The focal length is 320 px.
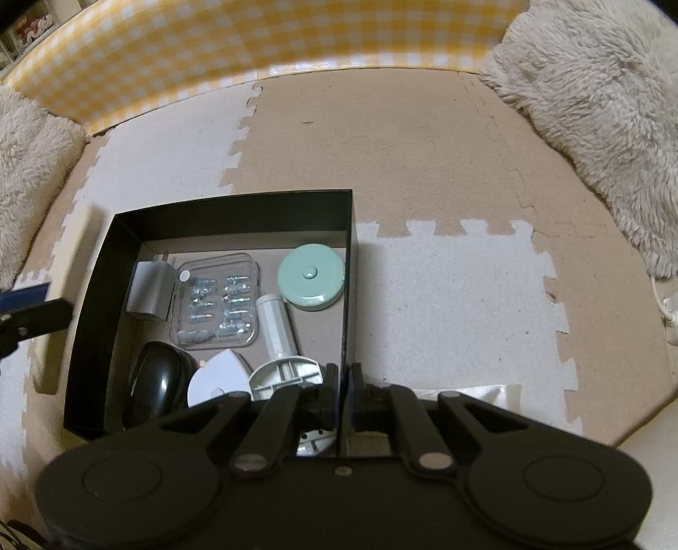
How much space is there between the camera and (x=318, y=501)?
4.4 centimetres

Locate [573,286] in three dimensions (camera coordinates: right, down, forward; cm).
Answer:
(19.5, -0.6, 22.0)

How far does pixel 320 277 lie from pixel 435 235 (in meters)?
0.100

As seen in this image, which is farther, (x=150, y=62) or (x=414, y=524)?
(x=150, y=62)

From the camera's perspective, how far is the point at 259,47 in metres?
0.323

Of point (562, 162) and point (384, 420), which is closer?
point (384, 420)

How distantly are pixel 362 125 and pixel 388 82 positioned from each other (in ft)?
0.350

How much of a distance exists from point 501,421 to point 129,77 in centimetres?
58.1

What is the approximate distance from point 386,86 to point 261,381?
1.215 ft

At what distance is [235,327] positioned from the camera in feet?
0.743

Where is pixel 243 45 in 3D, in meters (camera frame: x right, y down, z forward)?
(-0.141, -0.338, 0.314)

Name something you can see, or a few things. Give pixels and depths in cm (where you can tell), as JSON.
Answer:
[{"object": "black box", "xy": [347, 261]}, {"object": "yellow checked cushion wall", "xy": [254, 37], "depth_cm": 30.3}, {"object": "grey block", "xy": [149, 293], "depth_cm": 22.1}, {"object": "black mouse", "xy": [159, 383], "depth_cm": 18.6}, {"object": "mint round tape measure", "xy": [310, 278], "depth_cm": 22.3}]

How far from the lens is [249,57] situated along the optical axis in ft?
1.114

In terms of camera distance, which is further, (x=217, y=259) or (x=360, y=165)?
(x=360, y=165)

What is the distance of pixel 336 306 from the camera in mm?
227

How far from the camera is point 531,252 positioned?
0.235m

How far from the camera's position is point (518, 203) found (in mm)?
255

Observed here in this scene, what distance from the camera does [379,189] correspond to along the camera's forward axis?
27.0 centimetres
